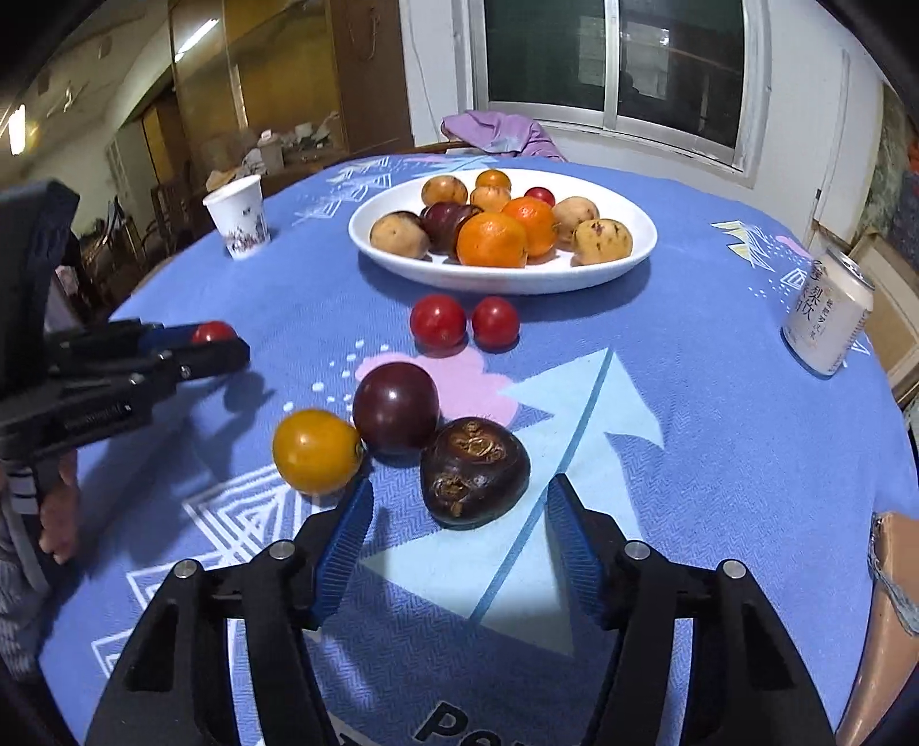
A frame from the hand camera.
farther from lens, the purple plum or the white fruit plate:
The white fruit plate.
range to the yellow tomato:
0.129 m.
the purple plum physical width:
0.037 m.
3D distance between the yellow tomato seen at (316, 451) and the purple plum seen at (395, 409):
0.036 m.
